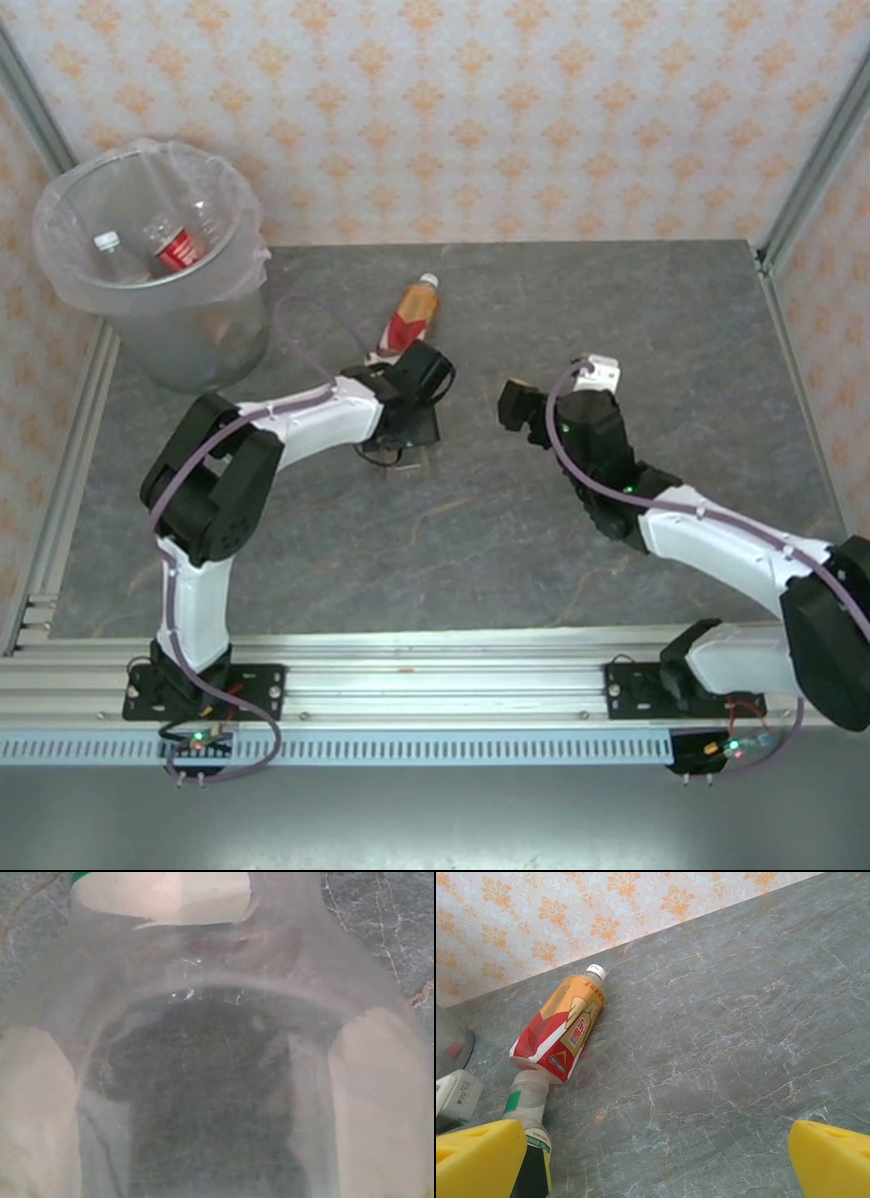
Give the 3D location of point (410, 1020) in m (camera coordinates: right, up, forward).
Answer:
(0.045, 0.003, 0.103)

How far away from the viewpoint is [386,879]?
0.345ft

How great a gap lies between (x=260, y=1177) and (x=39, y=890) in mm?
80

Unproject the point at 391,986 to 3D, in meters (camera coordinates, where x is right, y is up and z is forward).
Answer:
(0.042, 0.012, 0.106)

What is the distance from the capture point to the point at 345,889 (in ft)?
0.344

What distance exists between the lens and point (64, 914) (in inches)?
3.96

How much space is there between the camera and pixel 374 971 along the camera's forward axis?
4.06 inches

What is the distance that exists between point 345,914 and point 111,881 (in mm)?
59

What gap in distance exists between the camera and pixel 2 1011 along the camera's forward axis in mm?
98

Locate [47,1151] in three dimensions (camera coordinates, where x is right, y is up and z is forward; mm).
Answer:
(-23, -16, 60)

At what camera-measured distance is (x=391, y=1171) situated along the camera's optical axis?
62 mm

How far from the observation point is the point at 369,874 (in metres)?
0.105

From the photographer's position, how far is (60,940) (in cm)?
9.0

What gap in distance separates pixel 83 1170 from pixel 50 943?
0.197 feet

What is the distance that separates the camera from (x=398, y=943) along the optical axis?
0.351 feet
